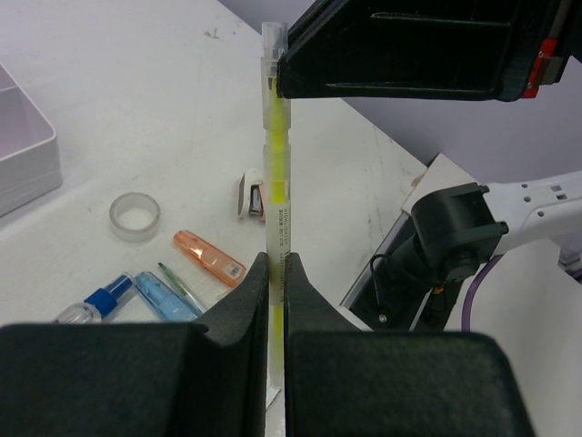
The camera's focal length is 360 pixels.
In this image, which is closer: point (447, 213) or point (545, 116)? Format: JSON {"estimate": "point (447, 213)"}
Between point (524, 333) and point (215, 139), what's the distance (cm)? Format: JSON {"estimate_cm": 50.8}
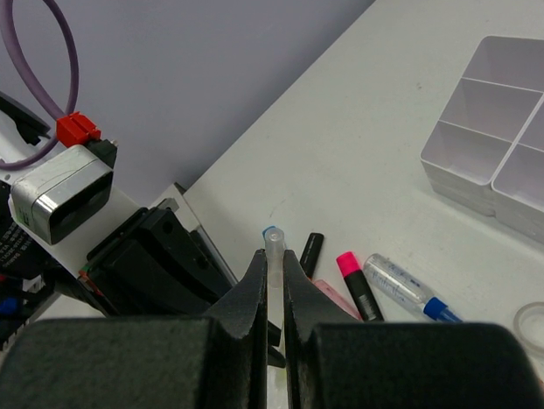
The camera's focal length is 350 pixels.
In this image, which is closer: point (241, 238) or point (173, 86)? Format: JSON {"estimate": "point (241, 238)"}
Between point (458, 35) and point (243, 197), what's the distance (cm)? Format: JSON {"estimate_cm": 49.3}
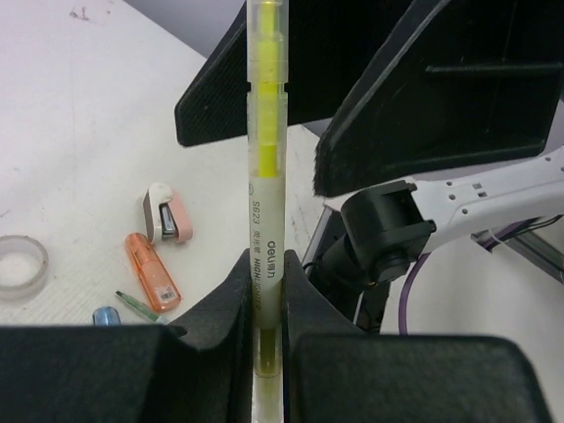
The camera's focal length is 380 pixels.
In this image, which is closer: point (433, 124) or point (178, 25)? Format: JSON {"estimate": "point (433, 124)"}
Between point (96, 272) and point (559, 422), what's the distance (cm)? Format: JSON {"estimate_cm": 63.2}
